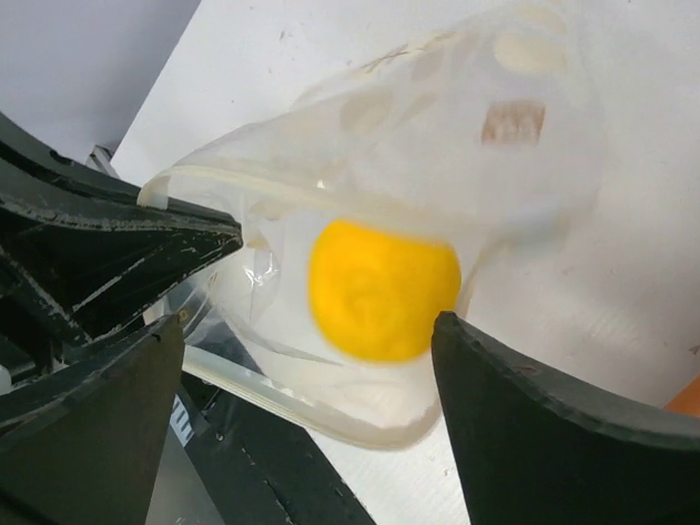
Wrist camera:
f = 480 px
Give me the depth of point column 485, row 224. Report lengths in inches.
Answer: 14.0 inches
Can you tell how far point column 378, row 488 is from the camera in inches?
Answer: 14.4 inches
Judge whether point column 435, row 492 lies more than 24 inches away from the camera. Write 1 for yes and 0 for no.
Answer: 0
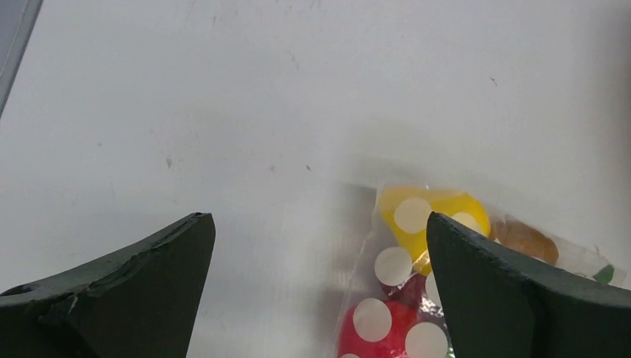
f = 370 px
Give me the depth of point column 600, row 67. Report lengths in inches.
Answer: 17.1 inches
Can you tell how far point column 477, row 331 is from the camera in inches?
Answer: 3.9 inches
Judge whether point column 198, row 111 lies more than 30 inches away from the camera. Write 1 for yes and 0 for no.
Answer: 0
